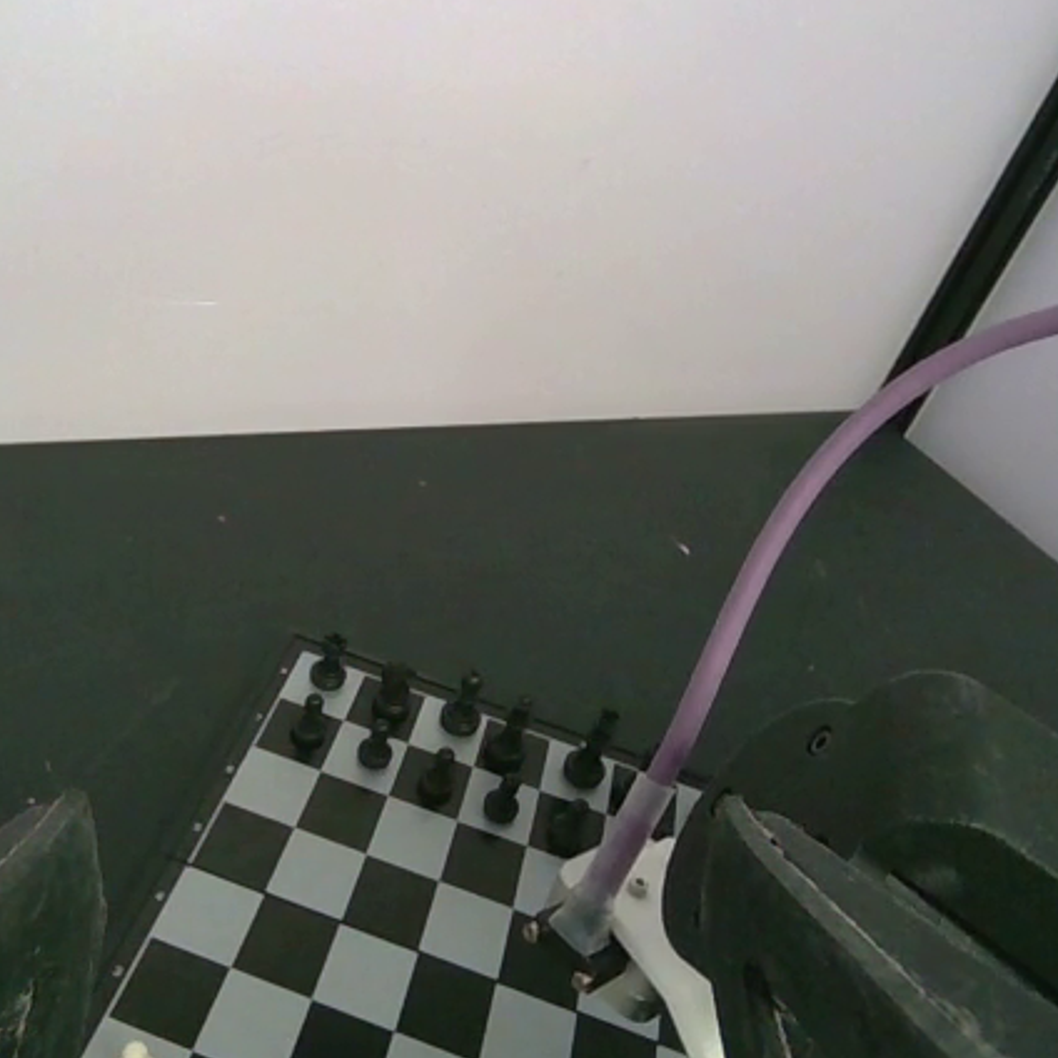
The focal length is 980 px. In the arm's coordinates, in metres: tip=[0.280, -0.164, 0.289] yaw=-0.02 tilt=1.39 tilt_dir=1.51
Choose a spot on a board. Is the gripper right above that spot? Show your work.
Board: pixel (348, 882)
Spot straight below the gripper: below the picture
Gap right in the picture: about 0.033 m
Gap up in the picture: about 0.174 m
Picture right, in the arm's axes = (cos(yaw), sin(yaw)) = (cos(-0.02), sin(-0.02)) = (1.000, -0.020)
Picture up, in the arm's axes = (-sin(yaw), cos(yaw)) = (0.020, 1.000)
Move = gap right * picture right + gap up * picture up = 0.033 * (1.000, -0.020) + 0.174 * (0.020, 1.000) = (0.036, 0.173) m
New position = tip + move = (0.280, -0.164) + (0.036, 0.173) = (0.316, 0.009) m
Distance to move = sqrt(0.036^2 + 0.173^2) = 0.177 m
Lined up (within 0.02 m)? 0.177 >= 0.02, so no
